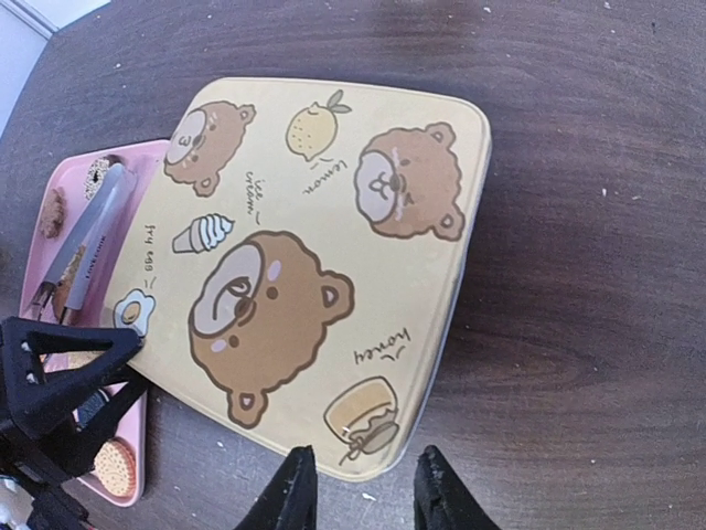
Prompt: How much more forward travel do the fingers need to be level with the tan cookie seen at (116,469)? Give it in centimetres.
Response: About 7.4 cm

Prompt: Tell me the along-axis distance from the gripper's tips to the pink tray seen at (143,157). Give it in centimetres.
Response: About 23.8 cm

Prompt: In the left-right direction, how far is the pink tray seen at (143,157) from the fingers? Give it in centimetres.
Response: Left by 19.4 cm

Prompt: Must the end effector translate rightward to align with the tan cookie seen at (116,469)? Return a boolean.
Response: False

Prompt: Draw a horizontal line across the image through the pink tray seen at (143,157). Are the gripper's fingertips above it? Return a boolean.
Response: False

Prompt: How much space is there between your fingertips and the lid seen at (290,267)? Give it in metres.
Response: About 0.097 m

